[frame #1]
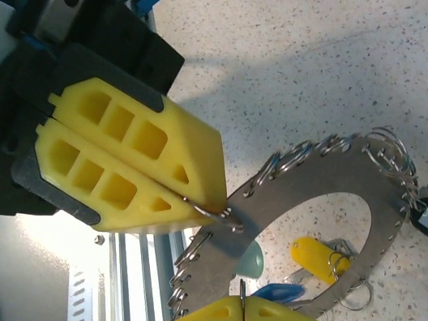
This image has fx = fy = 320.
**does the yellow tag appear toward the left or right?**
Right.

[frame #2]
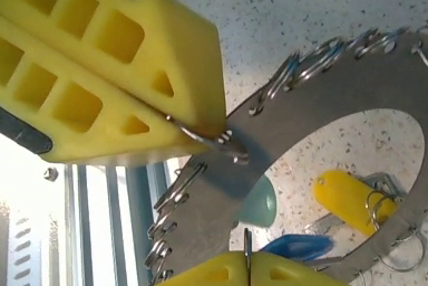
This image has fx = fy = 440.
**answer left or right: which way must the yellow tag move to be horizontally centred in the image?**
Left.

